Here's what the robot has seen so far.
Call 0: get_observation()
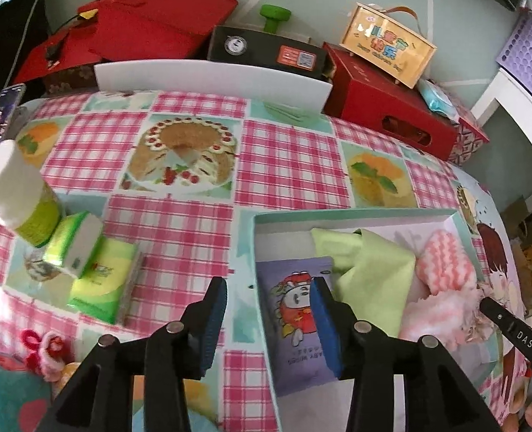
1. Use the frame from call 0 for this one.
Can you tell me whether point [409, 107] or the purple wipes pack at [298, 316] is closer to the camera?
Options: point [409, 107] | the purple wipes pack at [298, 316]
the purple wipes pack at [298, 316]
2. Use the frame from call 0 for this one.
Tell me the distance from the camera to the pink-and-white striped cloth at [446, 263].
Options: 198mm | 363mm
198mm
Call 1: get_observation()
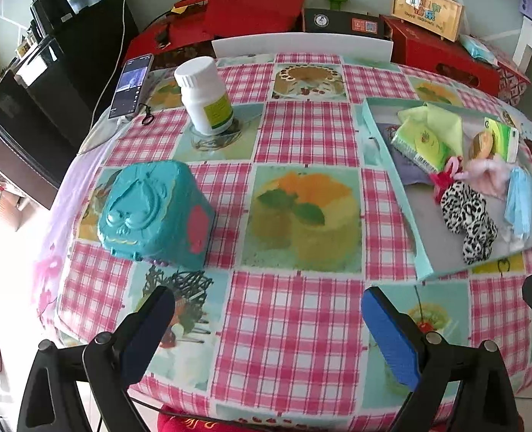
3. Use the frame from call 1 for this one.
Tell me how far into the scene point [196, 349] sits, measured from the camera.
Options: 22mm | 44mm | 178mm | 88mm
178mm
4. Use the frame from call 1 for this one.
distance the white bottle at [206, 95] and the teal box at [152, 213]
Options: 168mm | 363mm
168mm
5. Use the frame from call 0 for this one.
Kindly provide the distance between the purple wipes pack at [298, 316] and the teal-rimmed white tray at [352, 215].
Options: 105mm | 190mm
105mm
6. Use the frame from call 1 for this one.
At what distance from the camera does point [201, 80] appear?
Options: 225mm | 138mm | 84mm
225mm
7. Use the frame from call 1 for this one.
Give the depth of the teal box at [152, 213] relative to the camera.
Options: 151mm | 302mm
151mm
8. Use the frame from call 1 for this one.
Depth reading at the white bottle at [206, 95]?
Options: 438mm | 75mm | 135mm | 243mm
243mm
